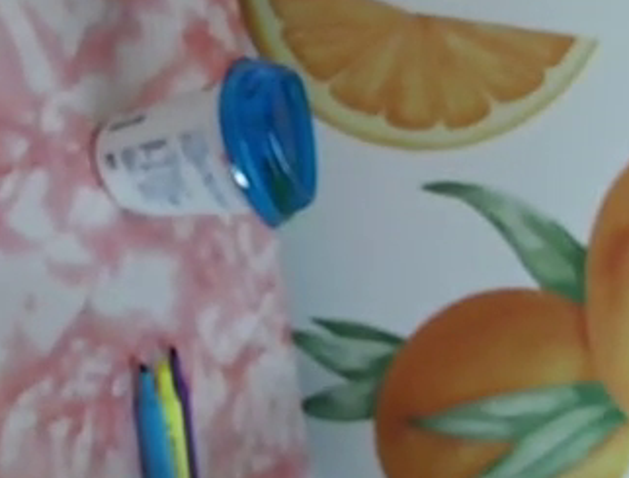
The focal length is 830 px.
From the viewpoint of this photo, the point at [606, 82] is 72 cm away.
The camera sees the round blue-lidded container at [213, 147] at a depth of 43 cm.
From the camera's viewpoint, the farther of the purple pen at [190, 420] and the point at [594, 80] is the point at [594, 80].
